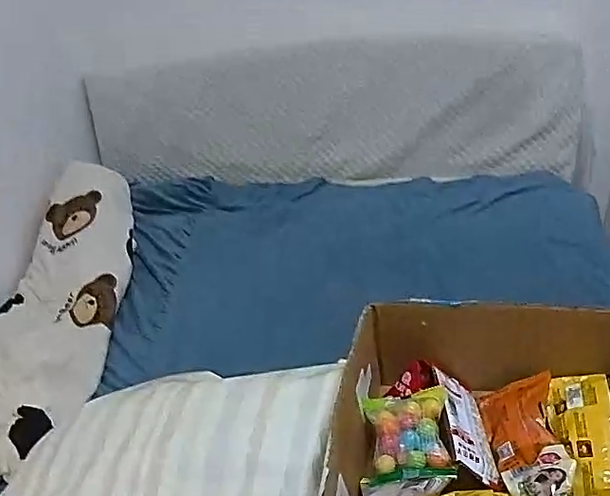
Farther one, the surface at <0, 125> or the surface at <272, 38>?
From the camera's viewpoint, the farther of the surface at <0, 125> and the surface at <272, 38> is the surface at <272, 38>.

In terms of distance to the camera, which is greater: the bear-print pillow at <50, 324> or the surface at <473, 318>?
In terms of distance to the camera, between the bear-print pillow at <50, 324> and the surface at <473, 318> the larger belongs to the bear-print pillow at <50, 324>.

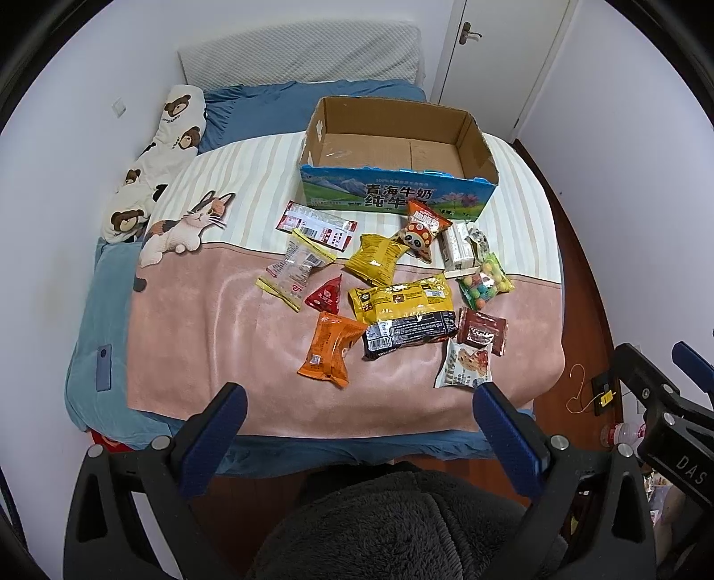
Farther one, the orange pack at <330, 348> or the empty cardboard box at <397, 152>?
From the camera's viewpoint, the farther of the orange pack at <330, 348> and the empty cardboard box at <397, 152> is the empty cardboard box.

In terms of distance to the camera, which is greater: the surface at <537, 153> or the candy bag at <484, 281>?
In terms of distance to the camera, between the surface at <537, 153> and the candy bag at <484, 281> the larger belongs to the surface at <537, 153>.

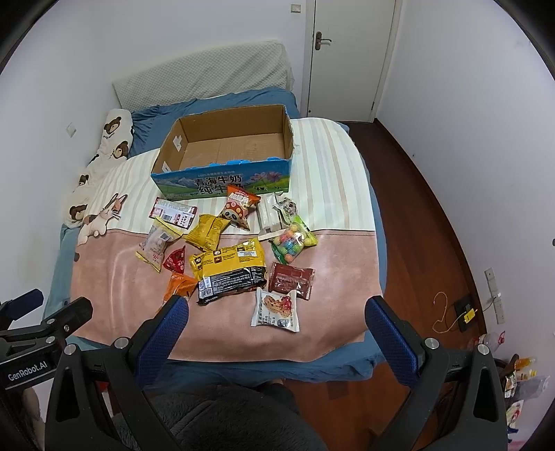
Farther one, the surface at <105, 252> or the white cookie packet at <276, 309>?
From the camera's viewpoint, the farther of the surface at <105, 252> and the white cookie packet at <276, 309> is the surface at <105, 252>.

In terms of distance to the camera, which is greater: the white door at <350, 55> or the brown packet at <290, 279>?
In terms of distance to the camera, between the white door at <350, 55> and the brown packet at <290, 279> the larger belongs to the white door.

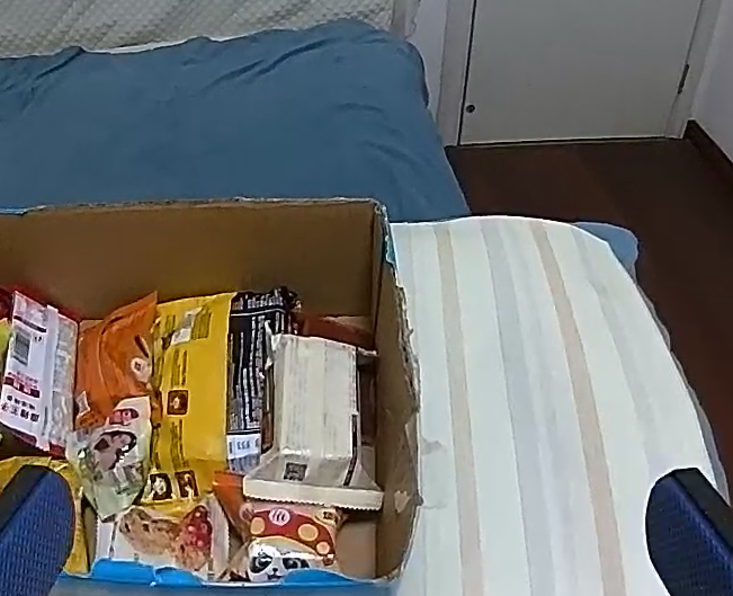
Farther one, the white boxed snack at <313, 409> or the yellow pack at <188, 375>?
From the camera's viewpoint, the farther of the white boxed snack at <313, 409> and the yellow pack at <188, 375> is the yellow pack.

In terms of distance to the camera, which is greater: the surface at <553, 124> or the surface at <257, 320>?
In terms of distance to the camera, between the surface at <553, 124> and the surface at <257, 320> the larger belongs to the surface at <553, 124>.

